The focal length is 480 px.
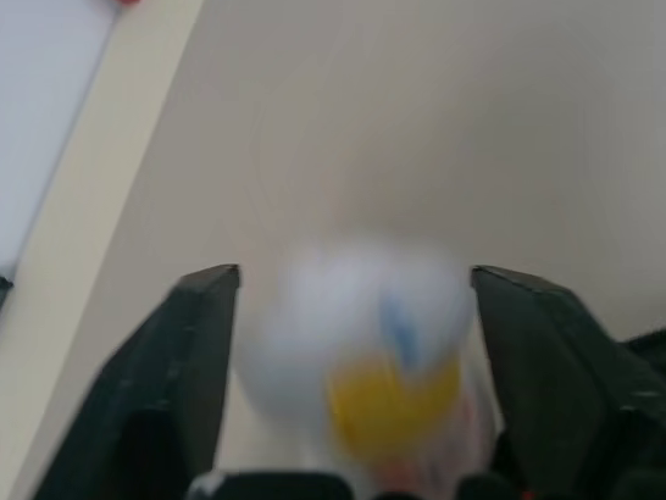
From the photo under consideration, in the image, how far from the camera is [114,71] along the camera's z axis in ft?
1.66

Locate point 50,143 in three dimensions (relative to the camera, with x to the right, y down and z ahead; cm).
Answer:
(-30.9, -11.7, 50.7)

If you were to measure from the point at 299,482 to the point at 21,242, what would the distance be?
1.851ft

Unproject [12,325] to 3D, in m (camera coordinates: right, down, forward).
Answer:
(-0.323, 0.076, 0.469)

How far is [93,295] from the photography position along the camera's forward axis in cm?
36.7

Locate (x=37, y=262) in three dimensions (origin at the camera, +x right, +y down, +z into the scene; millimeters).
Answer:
(-306, 13, 482)

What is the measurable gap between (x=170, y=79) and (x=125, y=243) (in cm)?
14.7

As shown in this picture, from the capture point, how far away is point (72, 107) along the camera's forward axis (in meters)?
0.52

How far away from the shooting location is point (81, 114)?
528 millimetres

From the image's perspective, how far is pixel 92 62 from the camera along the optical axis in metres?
0.52

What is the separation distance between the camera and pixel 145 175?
371mm

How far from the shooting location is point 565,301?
0.251 ft

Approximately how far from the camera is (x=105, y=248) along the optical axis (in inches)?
14.97

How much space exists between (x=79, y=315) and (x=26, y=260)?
7.71 inches

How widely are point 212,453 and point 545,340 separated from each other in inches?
2.14

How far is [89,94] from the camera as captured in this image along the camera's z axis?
0.53 meters
